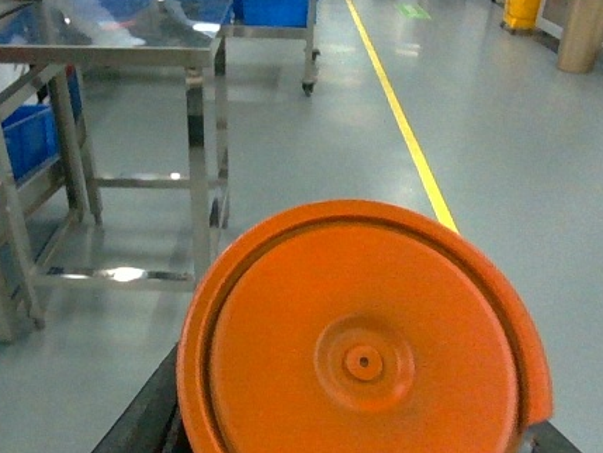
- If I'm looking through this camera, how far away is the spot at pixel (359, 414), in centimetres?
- approximately 7.0 centimetres
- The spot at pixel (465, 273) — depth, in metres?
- approximately 0.071 metres
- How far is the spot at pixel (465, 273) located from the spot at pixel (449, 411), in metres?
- approximately 0.017 metres
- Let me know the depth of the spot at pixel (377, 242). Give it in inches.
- approximately 2.7 inches
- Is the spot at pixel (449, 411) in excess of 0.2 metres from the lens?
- nope
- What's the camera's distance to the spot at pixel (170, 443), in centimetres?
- approximately 6.7 centimetres
